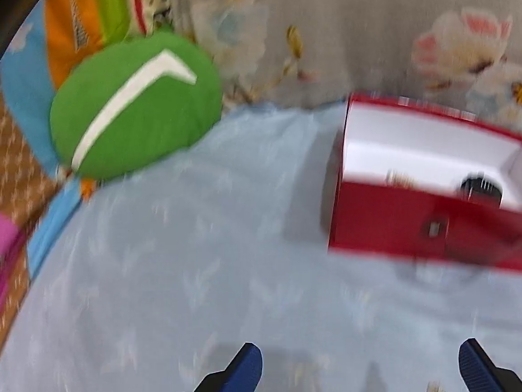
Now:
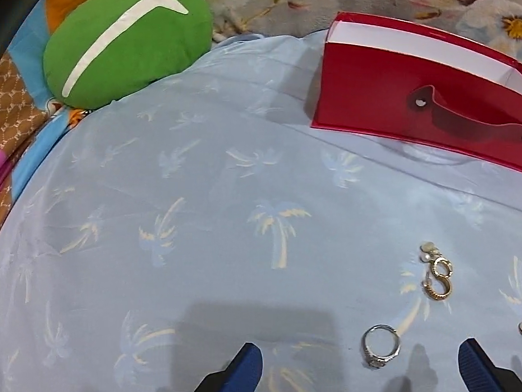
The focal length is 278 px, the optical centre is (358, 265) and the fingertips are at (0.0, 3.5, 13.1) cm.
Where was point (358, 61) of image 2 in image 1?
[373, 198]
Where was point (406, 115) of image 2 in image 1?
[419, 240]
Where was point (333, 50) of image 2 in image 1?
[349, 186]
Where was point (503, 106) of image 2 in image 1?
[512, 226]
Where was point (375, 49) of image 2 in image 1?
[389, 187]
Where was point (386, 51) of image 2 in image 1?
[400, 188]
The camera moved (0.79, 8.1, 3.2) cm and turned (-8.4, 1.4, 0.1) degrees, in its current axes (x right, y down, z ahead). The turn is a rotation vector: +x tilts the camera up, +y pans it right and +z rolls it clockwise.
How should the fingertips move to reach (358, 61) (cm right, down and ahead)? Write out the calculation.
Match in image 1: (373, 198)
Lens distortion: too large to triangulate
Estimated depth ≈ 19.4 cm
Right of the camera ≈ 0.0 cm
Down from the camera ≈ -17.7 cm
From the fingertips = (right, down, depth) − fingertips = (0.0, -17.7, 19.4) − (0.0, 3.5, 13.1) = (0.0, -21.2, 6.3) cm
Would the fingertips close on that exact spot? no
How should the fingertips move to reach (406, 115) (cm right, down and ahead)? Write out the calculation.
Match in image 1: (419, 240)
Lens distortion: too large to triangulate
Estimated depth ≈ 24.3 cm
Right of the camera ≈ 4.8 cm
Down from the camera ≈ -14.8 cm
From the fingertips = (right, down, depth) − fingertips = (4.8, -14.8, 24.3) − (0.0, 3.5, 13.1) = (4.8, -18.3, 11.2) cm
Would the fingertips close on that exact spot? no
